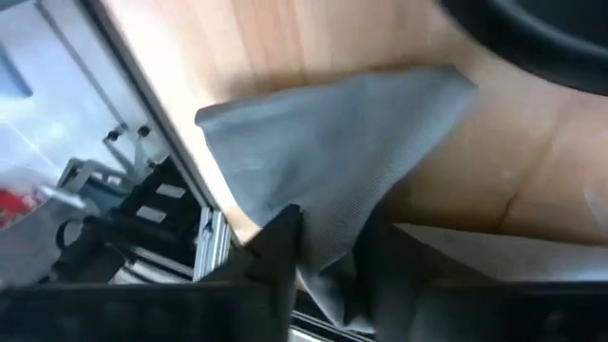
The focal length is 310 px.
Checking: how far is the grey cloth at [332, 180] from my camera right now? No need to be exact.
11 centimeters
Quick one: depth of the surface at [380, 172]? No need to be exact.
9 centimeters
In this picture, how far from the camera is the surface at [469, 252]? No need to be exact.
12 centimeters
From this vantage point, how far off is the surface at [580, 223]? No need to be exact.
12 centimeters
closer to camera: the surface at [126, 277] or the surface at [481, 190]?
The surface at [481, 190]
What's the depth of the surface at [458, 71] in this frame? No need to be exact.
9 centimeters
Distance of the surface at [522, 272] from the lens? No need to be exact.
11 centimeters
